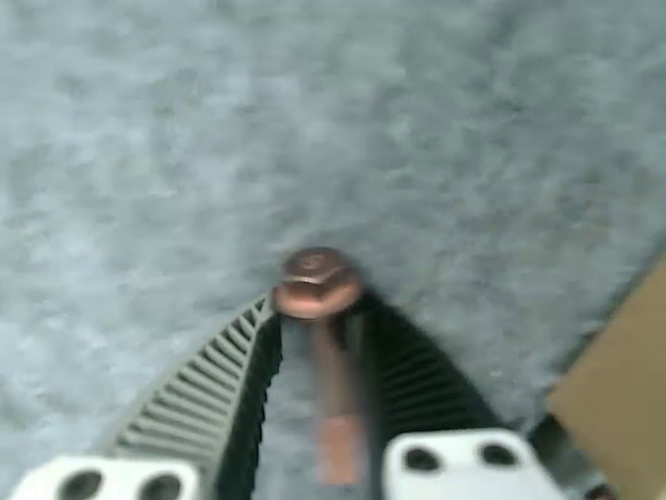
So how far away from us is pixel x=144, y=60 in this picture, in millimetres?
95
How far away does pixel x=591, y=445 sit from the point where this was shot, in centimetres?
11.5
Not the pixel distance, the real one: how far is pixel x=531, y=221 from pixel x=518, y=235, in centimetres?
0.4
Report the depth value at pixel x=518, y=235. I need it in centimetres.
11.4
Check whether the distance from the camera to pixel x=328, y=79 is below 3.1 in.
No
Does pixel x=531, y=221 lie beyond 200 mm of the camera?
No
